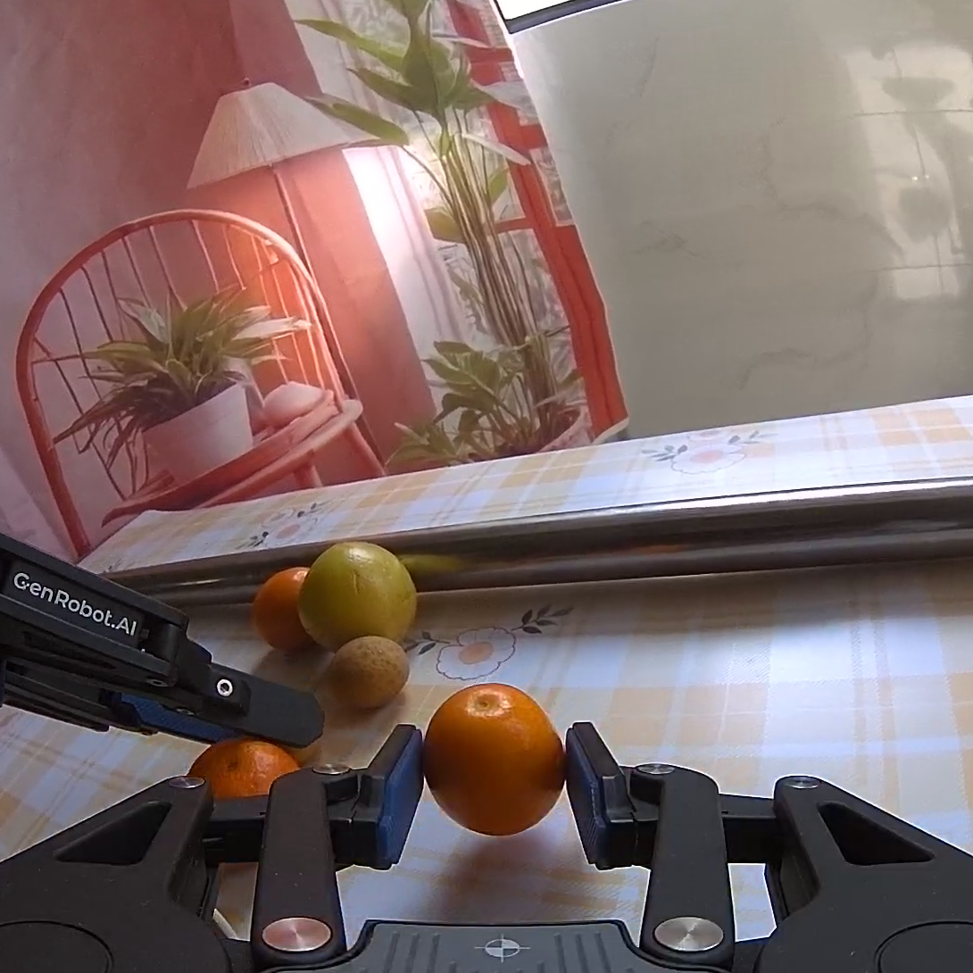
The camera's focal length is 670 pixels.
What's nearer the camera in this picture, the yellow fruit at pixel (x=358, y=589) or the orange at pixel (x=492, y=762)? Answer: orange
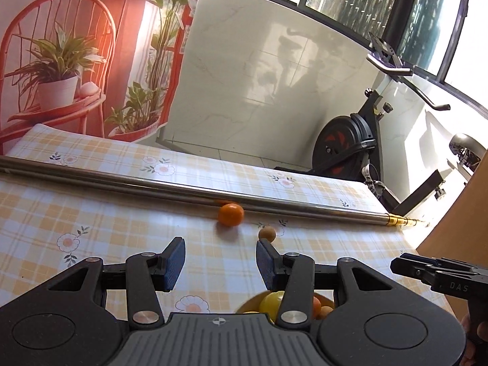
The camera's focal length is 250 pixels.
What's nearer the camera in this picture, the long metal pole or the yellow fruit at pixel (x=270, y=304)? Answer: yellow fruit
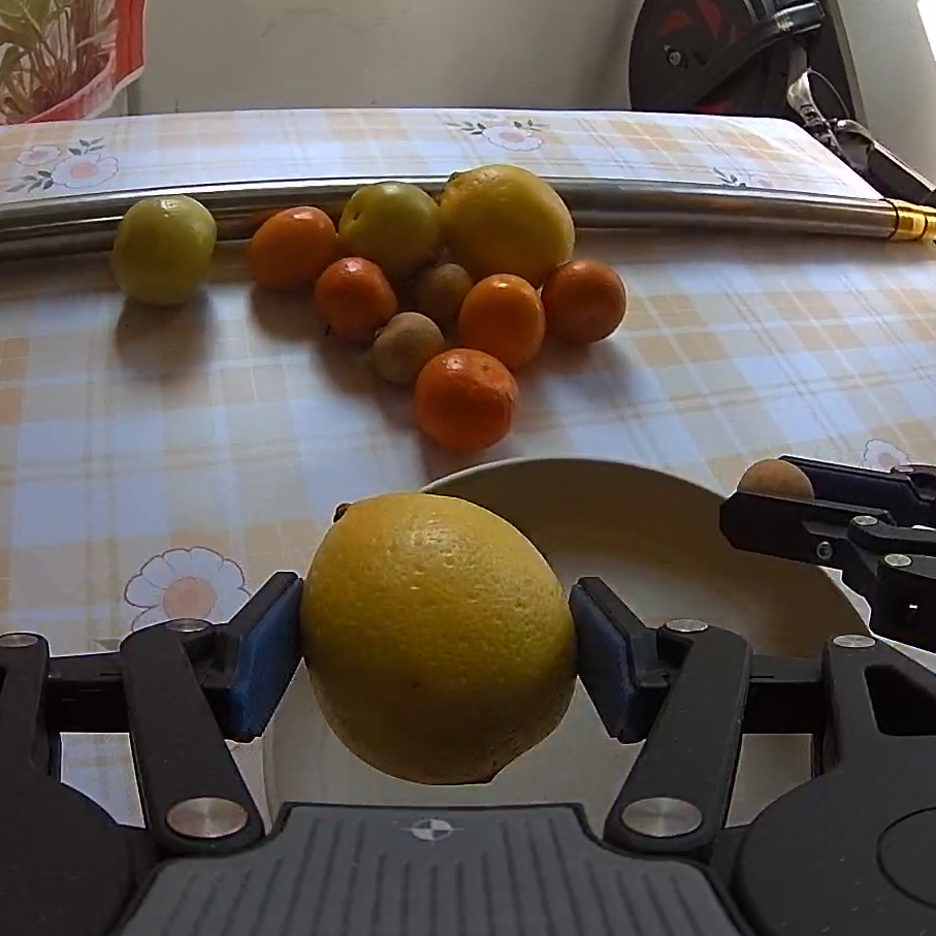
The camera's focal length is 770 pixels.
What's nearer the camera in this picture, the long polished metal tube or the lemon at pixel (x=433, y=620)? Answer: lemon
